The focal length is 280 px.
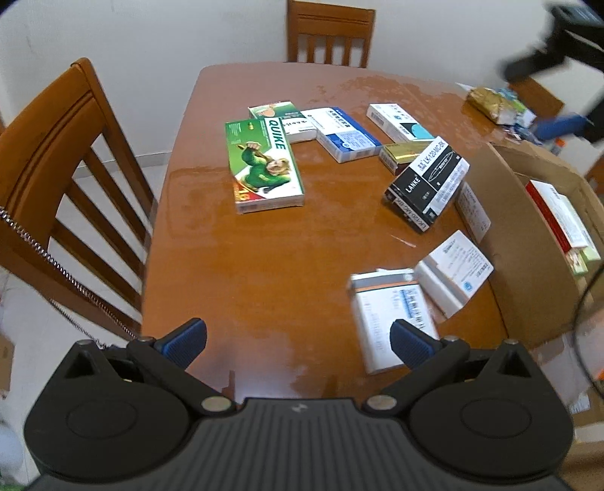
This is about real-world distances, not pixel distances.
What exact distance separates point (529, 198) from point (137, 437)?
0.303 meters

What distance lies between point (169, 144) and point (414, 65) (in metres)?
1.240

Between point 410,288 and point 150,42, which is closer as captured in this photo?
point 410,288

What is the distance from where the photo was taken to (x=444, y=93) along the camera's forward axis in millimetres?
572

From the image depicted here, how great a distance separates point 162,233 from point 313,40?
40.30 inches

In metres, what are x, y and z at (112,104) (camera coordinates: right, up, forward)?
(-0.853, 0.688, 0.940)

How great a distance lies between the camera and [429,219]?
0.878 ft

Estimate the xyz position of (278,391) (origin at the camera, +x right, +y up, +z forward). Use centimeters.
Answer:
(-1.5, -9.9, 19.0)

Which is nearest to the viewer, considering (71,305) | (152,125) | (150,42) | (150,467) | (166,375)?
(150,467)

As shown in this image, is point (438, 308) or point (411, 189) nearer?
point (438, 308)

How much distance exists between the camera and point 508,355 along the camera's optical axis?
0.070m

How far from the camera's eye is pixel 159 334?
0.202 meters

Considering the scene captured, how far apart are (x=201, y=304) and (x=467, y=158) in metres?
0.455

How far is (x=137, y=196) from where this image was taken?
0.545 m

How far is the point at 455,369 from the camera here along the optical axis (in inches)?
2.88

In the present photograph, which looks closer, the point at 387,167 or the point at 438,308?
the point at 438,308

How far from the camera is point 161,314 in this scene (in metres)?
0.212

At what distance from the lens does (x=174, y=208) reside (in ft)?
0.902

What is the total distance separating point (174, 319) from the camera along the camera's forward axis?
0.211m

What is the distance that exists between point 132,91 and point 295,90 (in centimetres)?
95.8

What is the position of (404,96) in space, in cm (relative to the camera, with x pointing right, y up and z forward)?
(22.4, 34.0, 50.3)

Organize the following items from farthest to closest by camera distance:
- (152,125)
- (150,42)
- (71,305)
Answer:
(152,125) > (150,42) > (71,305)

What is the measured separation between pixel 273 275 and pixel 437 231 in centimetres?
19.1
